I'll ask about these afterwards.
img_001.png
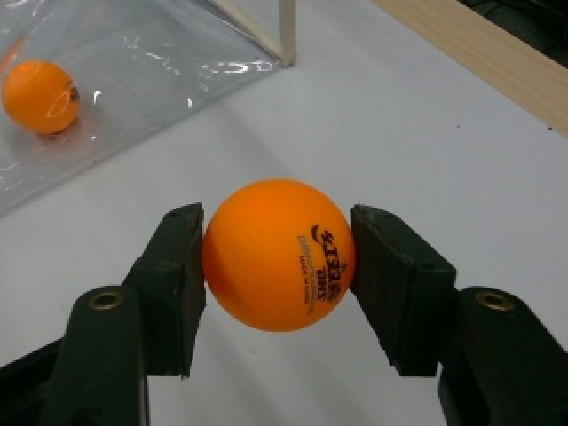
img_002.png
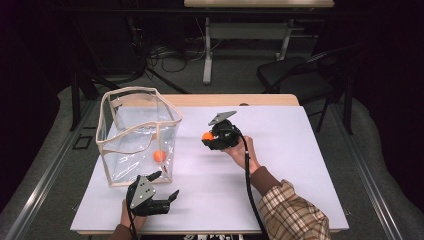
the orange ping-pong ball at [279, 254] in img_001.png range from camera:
2.9 inches.
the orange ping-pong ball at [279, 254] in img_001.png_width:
1.3 inches.
